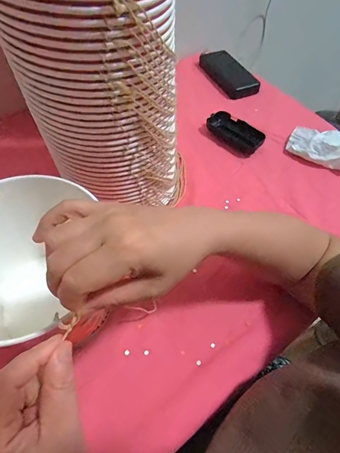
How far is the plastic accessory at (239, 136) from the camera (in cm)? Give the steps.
Edges: (209, 117), (258, 148)
True size ≈ 10.9 cm
Size in pixels = √((258 − 209)² + (148 − 117)²) = 58 px
Focal length ≈ 300 px
Distance from the camera = focal length × true size ÷ size in pixels = 300 × 10.9 ÷ 58 = 56.4 cm
